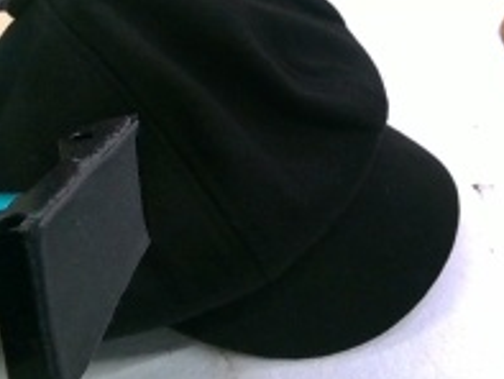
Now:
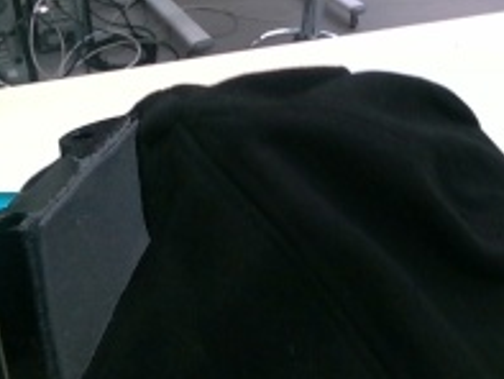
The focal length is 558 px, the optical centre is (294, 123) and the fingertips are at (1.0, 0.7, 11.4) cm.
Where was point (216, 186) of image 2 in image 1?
[60, 38]
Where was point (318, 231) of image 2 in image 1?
[142, 68]
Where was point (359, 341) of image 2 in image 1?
[175, 157]
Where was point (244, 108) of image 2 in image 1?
out of view
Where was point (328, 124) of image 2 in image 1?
out of view
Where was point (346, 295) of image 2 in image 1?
[164, 120]
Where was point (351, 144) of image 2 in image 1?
[181, 4]
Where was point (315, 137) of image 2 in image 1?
out of view
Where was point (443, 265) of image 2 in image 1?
[263, 106]
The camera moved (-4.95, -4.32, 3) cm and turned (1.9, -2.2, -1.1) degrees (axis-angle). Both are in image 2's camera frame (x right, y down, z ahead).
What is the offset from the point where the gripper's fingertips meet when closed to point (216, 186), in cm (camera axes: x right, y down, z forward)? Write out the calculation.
In image 1: (60, 38)
Lens distortion: small
Without the rotation = (60, 38) rotated by (-1.9, 2.2, 1.1) degrees = (87, 54)
Shift in y = 54 - 186 = -132 px
Pixels from centre = 54 - 123 = -69 px
Depth = (focal length * move down - pixels from centre * move ahead) / shift = (558 * (-4.32) - (-69) * 3) / (-132) = (-2410.56 - (-207)) / (-132) = -2203.56 / (-132) = 16.7 cm
Right of the camera = (x - centre x) * depth / focal length = (216 - 294) * 16.7 / 558 = -2.3 cm
Down from the camera = (y - centre y) * depth / focal length = (186 - 123) * 16.7 / 558 = 1.9 cm
Offset = (right, down, depth) - fingertips = (-2.3, 1.9, 16.7) - (1.0, 0.7, 11.4) = (-3.3, 1.2, 5.3) cm
Between the fingers? no
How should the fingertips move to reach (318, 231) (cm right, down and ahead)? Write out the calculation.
In image 1: (142, 68)
Lens distortion: small
Without the rotation = (142, 68) rotated by (-1.9, 2.2, 1.1) degrees = (166, 84)
Shift in x = 166 - 318 = -152 px
Pixels from centre = 166 - 294 = -128 px
Depth = (focal length * move right - pixels from centre * move ahead) / shift = (558 * (-4.95) - (-128) * 3) / (-152) = (-2762.1 - (-384)) / (-152) = -2378.1 / (-152) = 15.6 cm
Right of the camera = (x - centre x) * depth / focal length = (318 - 294) * 15.6 / 558 = 0.7 cm
Down from the camera = (y - centre y) * depth / focal length = (231 - 123) * 15.6 / 558 = 3.0 cm
Offset = (right, down, depth) - fingertips = (0.7, 3.0, 15.6) - (1.0, 0.7, 11.4) = (-0.3, 2.3, 4.2) cm
Between the fingers? no
